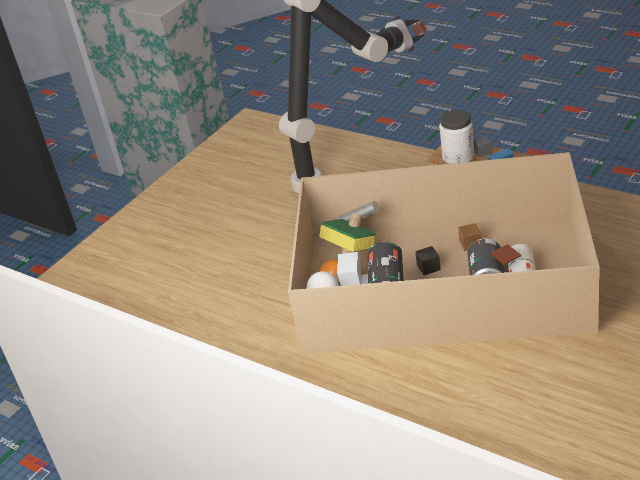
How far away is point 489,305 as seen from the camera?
2.030 metres

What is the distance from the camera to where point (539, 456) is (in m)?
1.836

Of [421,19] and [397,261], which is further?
[421,19]

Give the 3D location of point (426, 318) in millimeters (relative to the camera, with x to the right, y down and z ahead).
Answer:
(212, 157, 2059)

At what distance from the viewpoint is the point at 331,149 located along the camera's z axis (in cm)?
274.8

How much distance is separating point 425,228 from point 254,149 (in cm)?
62.0

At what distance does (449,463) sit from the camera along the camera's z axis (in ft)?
5.533

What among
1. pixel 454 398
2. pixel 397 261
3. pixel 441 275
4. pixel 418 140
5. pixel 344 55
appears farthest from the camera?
pixel 344 55

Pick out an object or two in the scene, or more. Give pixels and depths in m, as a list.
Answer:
- jar [456, 136]: 2.367 m
- tile [505, 254]: 2.171 m

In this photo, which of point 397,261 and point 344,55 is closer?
point 397,261

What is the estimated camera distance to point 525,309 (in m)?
2.032

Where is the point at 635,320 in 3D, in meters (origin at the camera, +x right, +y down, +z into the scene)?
(0.633, 0.161, 2.071)

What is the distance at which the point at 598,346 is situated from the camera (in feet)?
6.657

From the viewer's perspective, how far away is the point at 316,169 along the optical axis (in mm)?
2617

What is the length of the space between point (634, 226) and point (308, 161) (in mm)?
791

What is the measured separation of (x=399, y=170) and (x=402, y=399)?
56.7cm

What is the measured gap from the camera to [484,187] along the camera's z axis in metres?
2.336

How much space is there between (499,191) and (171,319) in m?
0.791
